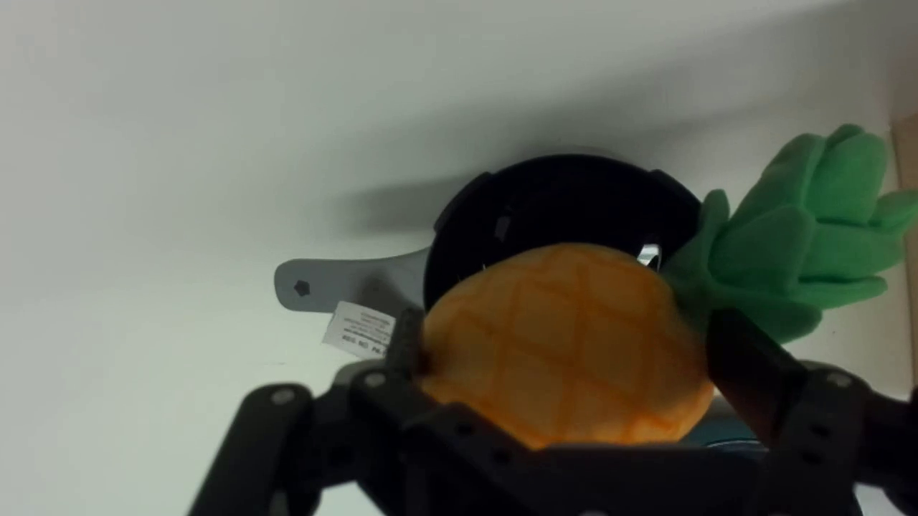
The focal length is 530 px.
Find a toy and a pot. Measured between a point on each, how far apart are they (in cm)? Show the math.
Toy: pixel (566, 337), depth: about 14.3 cm
Pot: pixel (566, 193), depth: about 18.8 cm
Gap in the image plane: about 4.6 cm
Depth gap = 18.8 - 14.3 = 4.5 cm
Distance = sqrt(gap in the image plane^2 + depth gap^2) = sqrt(4.6^2 + 4.5^2) = 6.4 cm
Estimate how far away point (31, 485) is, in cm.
35.9
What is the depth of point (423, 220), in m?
0.288
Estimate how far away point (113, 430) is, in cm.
34.1
